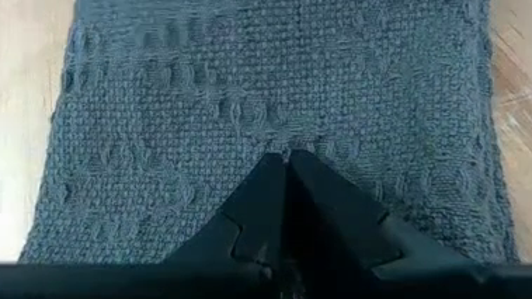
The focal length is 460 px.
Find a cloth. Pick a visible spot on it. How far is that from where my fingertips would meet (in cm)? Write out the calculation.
Where the fingertips would meet: at (292, 179), depth ≈ 11.0 cm
Cloth: at (280, 30), depth ≈ 11.8 cm
Ahead = object depth - fingertip depth = 11.8 - 11.0 = 0.8 cm
Right of the fingertips ≈ -0.3 cm
Down from the fingertips ≈ -3.7 cm
Total distance = sqrt(ahead^2 + right^2 + down^2) = sqrt(0.8^2 + (-0.3)^2 + (-3.7)^2) = 3.8 cm
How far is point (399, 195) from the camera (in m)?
0.10
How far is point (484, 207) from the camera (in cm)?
9.6
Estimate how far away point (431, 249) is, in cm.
6.3
